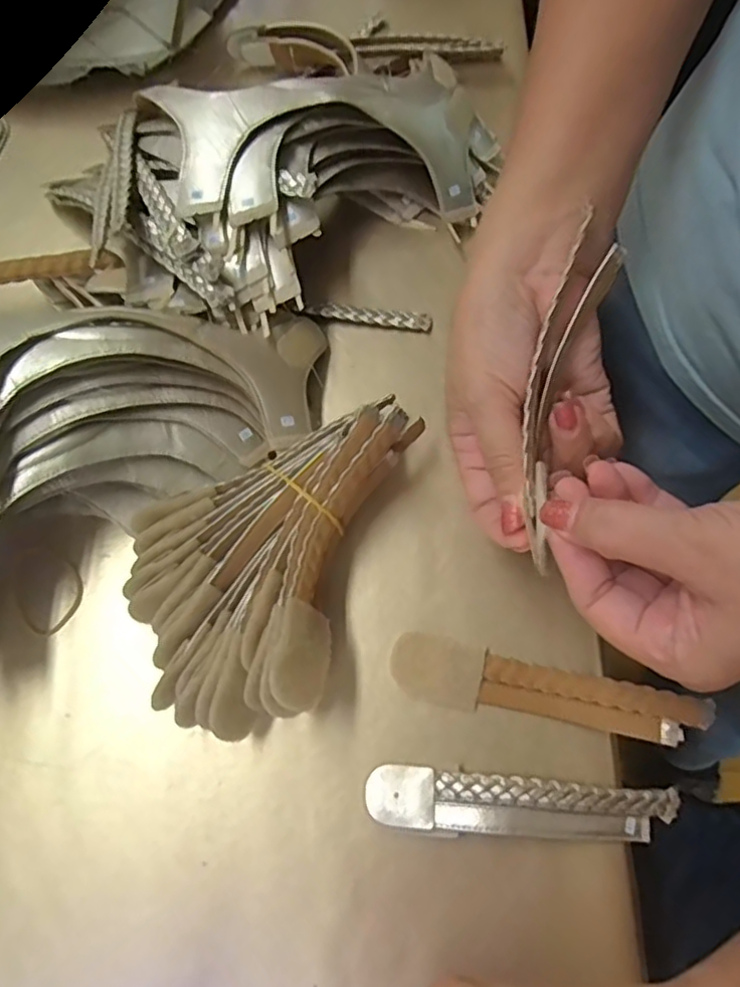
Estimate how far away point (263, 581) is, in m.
0.286
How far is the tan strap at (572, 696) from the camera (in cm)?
31.0
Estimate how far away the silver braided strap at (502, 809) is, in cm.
30.1
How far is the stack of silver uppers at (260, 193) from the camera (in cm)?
38.5
